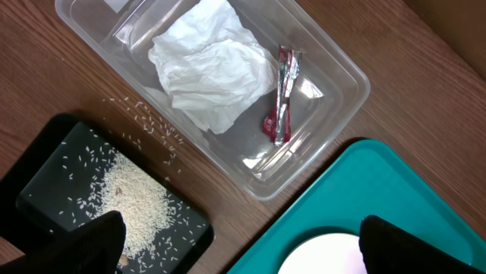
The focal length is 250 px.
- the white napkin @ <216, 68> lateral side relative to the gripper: left
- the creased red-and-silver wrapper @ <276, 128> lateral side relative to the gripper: right
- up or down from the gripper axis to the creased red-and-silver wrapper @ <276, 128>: down
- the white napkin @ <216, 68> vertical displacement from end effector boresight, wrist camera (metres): up: 0.010
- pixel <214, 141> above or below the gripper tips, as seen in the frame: above
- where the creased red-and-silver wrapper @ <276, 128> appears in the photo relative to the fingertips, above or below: above
